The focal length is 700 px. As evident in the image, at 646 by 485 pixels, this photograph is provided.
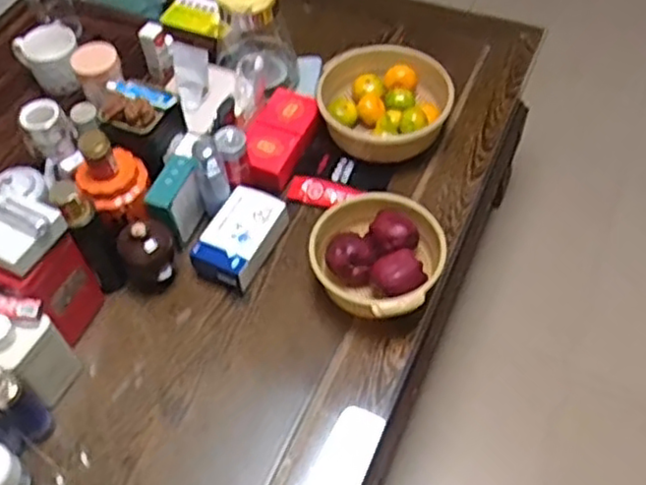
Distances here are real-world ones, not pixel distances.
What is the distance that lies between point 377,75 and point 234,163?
366 millimetres

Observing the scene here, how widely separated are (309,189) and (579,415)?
1031 mm

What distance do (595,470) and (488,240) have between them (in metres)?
0.64

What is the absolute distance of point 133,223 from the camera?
1066 millimetres

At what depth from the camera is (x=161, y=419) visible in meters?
1.01

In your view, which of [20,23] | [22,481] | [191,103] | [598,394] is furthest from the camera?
[598,394]

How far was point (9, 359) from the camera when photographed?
91.6 cm

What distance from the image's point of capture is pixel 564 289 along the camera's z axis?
1905 mm

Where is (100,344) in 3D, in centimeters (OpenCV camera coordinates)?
(-34.7, 16.0, 109.7)

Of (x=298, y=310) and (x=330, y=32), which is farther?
(x=330, y=32)

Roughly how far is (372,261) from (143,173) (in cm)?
37.9

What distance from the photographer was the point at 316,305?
3.673ft

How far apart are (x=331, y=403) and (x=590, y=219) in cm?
123.6

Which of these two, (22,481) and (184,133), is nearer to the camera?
(22,481)

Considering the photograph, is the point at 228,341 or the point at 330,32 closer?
the point at 228,341

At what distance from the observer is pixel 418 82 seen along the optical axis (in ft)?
4.43

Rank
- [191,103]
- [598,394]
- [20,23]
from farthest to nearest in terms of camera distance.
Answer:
[598,394], [20,23], [191,103]

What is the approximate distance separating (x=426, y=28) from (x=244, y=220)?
0.71m

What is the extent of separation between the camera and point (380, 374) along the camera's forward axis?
40.52 inches

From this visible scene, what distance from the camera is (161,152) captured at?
111.7 cm

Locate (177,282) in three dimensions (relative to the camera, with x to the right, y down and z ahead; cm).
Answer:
(-24.1, 6.7, 116.5)

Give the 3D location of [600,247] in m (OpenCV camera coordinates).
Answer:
(0.783, 0.014, 1.962)

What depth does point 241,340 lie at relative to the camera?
1.08 metres
